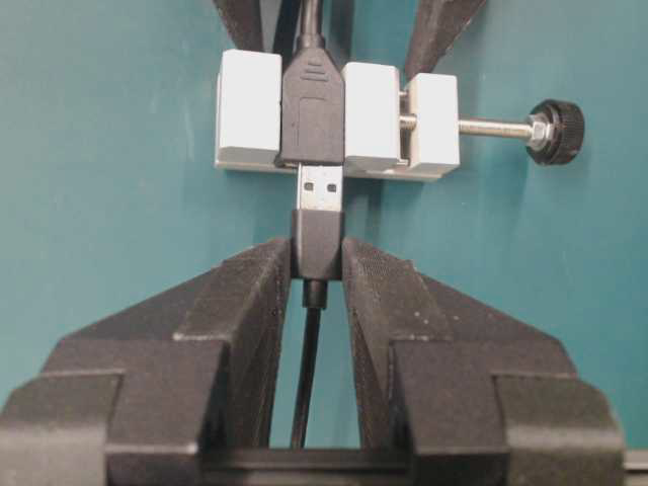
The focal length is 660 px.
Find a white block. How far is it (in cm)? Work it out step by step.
Position in the image: (248, 96)
Edges: (247, 169), (249, 52)
Size in the image = √((249 − 247)² + (169 − 52)²) = 117 px
Real size ≈ 3.1 cm
Distance = focal length × real size / size in the image = 660 × 3.1 / 117 = 17.5 cm
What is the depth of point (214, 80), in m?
0.19
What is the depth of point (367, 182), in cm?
19.9
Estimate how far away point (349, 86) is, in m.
0.18
